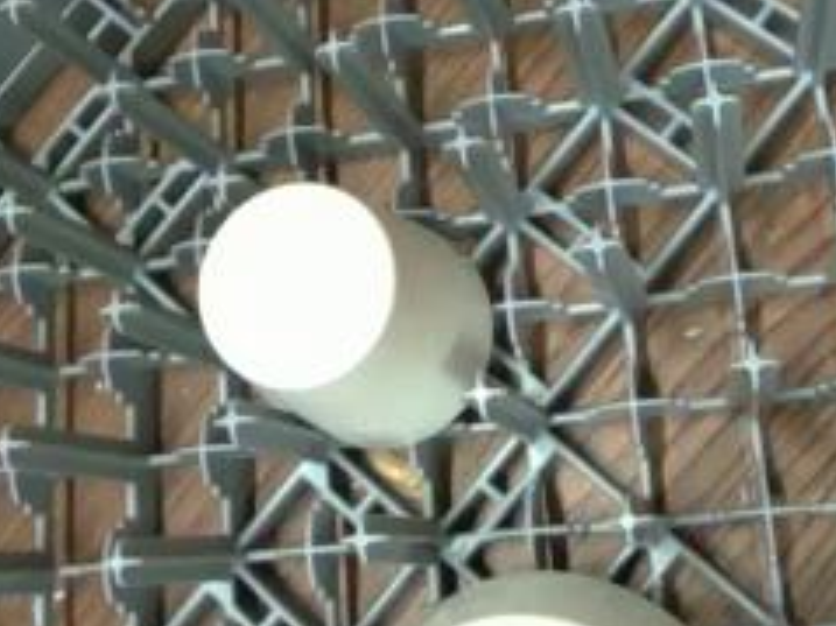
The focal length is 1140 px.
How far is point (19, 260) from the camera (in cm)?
43.4
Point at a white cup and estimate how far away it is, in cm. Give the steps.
Pixel: (344, 295)
Edge pixels: (287, 411), (396, 218)
Size in the image = √((396 − 287)² + (411 − 218)²) = 222 px
True size ≈ 6.1 cm
Depth = focal length × true size / size in the image = 1140 × 6.1 / 222 = 31.3 cm
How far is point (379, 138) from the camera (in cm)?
42.0
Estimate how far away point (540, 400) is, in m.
0.386
